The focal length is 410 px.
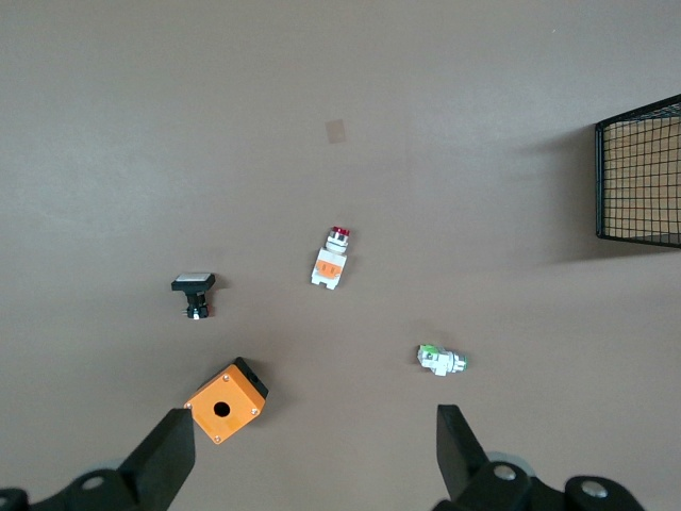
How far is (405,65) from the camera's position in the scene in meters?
0.54

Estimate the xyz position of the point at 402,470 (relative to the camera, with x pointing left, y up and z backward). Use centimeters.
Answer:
(-8.9, -31.6, -61.8)

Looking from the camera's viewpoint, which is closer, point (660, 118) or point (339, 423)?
point (660, 118)

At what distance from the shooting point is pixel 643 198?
1.676 ft

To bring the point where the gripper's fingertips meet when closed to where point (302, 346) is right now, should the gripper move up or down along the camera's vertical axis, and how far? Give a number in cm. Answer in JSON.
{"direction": "down", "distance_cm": 6.2}

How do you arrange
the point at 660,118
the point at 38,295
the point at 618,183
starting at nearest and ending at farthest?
the point at 660,118
the point at 618,183
the point at 38,295

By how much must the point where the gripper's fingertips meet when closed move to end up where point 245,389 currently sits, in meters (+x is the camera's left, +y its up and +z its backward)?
(0.120, -0.108, -0.380)

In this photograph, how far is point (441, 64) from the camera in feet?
1.76

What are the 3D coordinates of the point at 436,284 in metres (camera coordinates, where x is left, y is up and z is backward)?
(-0.130, -0.035, -0.578)

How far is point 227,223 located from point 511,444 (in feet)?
1.73

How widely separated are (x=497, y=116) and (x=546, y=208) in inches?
5.57

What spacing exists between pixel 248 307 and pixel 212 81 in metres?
0.31

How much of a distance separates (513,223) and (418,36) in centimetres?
27.7

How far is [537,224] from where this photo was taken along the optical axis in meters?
0.57

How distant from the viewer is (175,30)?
530 millimetres

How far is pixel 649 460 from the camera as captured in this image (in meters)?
0.61

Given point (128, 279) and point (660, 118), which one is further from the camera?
point (128, 279)

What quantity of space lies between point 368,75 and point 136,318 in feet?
1.53

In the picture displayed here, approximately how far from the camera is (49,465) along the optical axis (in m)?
0.62

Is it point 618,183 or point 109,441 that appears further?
point 109,441

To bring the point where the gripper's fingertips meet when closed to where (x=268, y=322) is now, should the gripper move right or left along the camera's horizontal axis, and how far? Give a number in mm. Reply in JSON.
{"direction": "left", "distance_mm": 96}

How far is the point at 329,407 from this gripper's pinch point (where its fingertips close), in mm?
467

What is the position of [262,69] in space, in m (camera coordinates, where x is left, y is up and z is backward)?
(0.107, 0.249, -0.537)

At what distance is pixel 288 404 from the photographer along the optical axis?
1.981 feet

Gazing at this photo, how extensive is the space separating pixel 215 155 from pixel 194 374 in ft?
1.02

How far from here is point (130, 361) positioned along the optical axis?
59.5 cm

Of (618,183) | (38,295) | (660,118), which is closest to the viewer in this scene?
(660,118)
